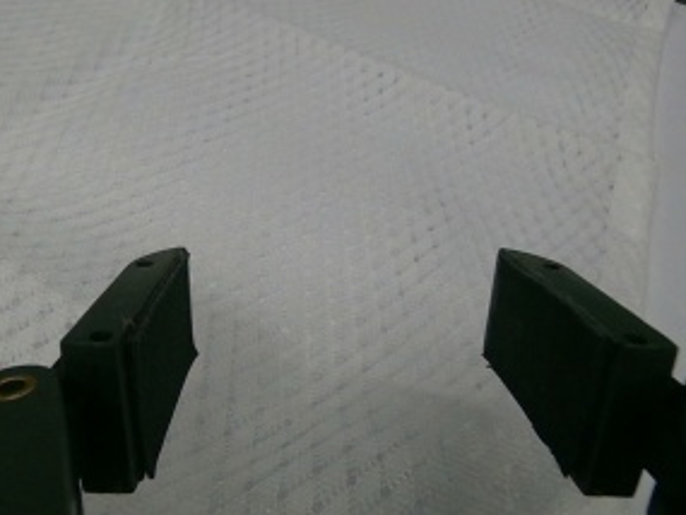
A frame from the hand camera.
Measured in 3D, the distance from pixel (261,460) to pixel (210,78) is 0.142 m.
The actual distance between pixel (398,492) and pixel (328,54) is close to 0.170 m.
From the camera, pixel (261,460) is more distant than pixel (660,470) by 0.041 m.
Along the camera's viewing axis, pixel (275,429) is 0.118 m out.
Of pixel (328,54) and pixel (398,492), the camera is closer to pixel (398,492).
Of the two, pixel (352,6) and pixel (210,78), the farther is pixel (352,6).
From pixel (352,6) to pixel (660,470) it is 0.228 m.
